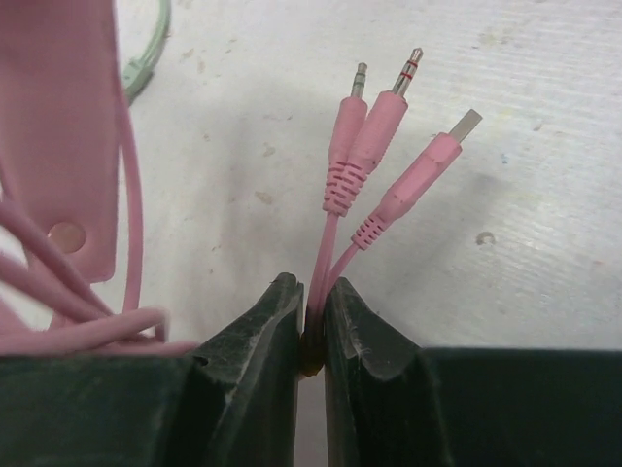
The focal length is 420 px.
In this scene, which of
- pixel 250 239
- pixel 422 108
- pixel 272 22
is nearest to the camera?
pixel 422 108

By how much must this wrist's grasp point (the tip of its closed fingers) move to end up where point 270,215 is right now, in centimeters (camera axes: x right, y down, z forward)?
(-1.9, -2.7, 5.2)

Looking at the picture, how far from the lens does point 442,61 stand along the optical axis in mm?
174

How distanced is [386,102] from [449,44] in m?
0.090

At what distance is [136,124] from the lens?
26.4cm

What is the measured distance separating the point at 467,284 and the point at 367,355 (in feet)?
0.289

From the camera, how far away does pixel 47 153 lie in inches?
5.50

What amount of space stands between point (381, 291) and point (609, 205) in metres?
0.084

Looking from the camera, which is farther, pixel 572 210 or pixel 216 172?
pixel 216 172

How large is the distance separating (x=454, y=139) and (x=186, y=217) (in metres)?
0.156

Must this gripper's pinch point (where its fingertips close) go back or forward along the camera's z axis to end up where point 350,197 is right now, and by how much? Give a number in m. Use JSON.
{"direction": "back", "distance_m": 0.037}

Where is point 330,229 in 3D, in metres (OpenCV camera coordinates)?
(0.005, -0.001, 0.114)

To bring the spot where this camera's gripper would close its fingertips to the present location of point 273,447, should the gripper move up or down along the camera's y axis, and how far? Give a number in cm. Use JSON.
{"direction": "down", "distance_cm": 2.1}

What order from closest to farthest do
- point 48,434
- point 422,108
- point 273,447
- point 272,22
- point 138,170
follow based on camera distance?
point 48,434 < point 273,447 < point 422,108 < point 272,22 < point 138,170

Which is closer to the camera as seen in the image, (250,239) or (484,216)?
(484,216)

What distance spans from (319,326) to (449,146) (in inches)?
2.43

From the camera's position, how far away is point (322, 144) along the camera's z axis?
19.5 cm

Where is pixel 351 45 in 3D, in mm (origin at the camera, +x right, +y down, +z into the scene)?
(19, -89, 198)

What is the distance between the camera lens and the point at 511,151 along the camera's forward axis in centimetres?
15.4

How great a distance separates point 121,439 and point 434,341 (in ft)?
0.459

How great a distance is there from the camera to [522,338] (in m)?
0.141

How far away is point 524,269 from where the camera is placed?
14.5 cm

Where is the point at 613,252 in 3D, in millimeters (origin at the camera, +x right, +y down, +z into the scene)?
(98, 6, 133)

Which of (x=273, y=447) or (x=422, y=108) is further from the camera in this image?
(x=422, y=108)

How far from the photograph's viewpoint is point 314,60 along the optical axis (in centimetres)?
20.7

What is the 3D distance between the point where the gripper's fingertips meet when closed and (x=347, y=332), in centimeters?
5.8

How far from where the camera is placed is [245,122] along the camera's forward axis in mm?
220
